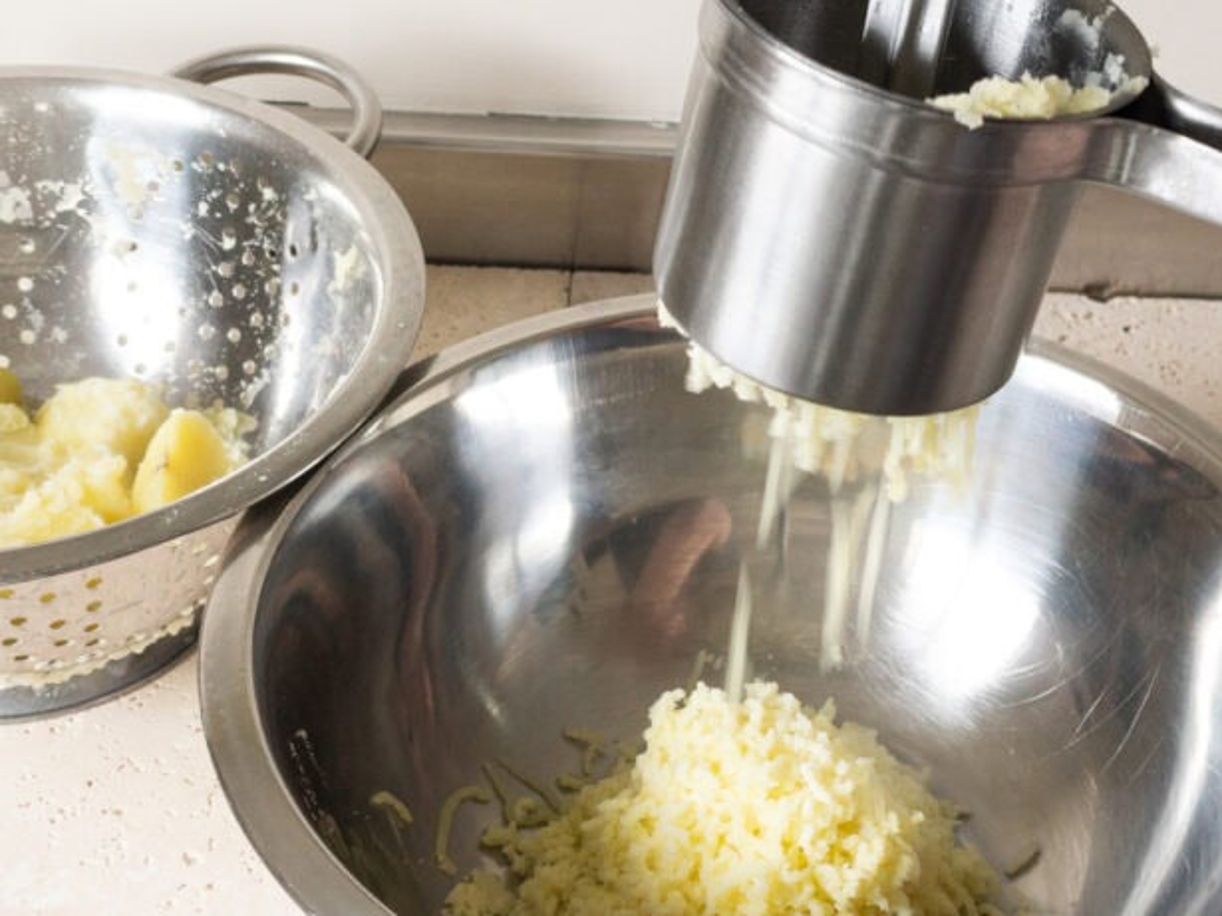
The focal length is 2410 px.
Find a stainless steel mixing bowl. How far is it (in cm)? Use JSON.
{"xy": [976, 656], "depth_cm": 66.9}
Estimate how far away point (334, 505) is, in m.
0.606
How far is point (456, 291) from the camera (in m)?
0.758
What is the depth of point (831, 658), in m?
0.678
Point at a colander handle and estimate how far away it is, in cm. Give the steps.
Location: (303, 68)
Edges: (175, 68), (380, 108)
Size in pixels = sqrt((380 - 175)**2 + (108 - 68)**2) = 209 px
True size ~ 5.9 cm
Depth = focal length * true size / size in pixels = 2410 * 5.9 / 209 = 68.0 cm
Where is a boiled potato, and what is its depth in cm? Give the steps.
Location: (102, 416)
Edges: (36, 420), (167, 414)
Size in pixels = sqrt((167 - 36)**2 + (420 - 414)**2) = 131 px
True size ~ 3.6 cm
Depth = focal length * true size / size in pixels = 2410 * 3.6 / 131 = 66.2 cm
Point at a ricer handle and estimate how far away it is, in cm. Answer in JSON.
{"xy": [1203, 167], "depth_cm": 50.5}
